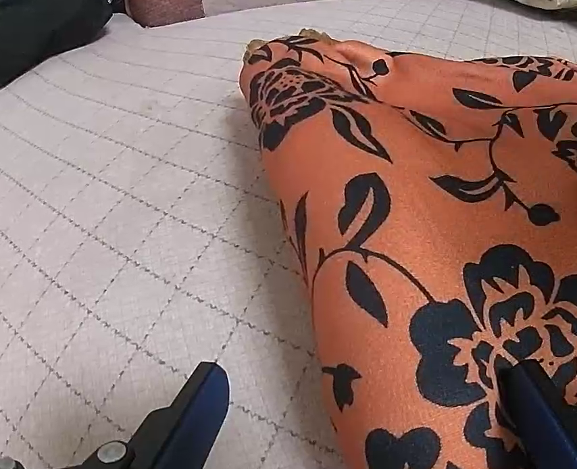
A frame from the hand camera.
The depth gap between the orange garment near 501,231 and the farther surface at 159,367 is 2.9 centimeters.
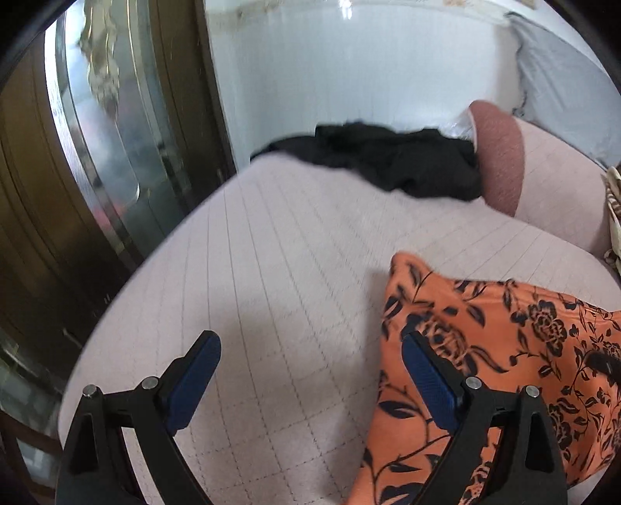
The depth gap between the surface at 224,339 and the farther surface at 480,99 is 20.3 centimeters.
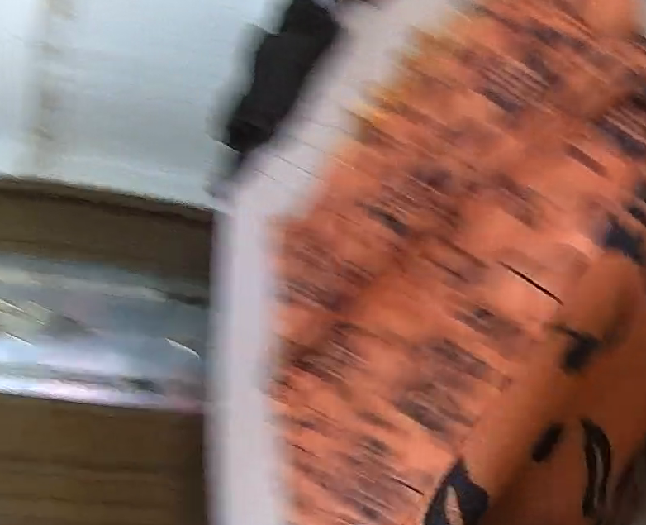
The depth gap between the surface at 368,213 and the farther surface at 70,221 is 81.1 centimeters.
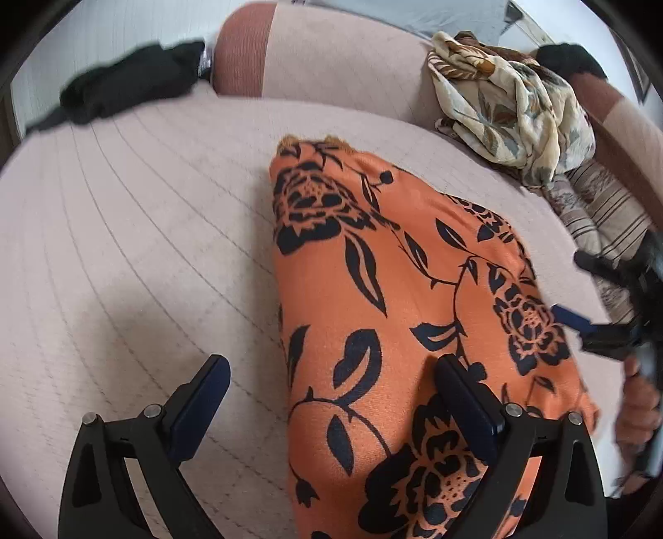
The depth gap between the surface at 390,421 and the farther pale quilted sofa seat near 145,231 is 7.3 centimeters.
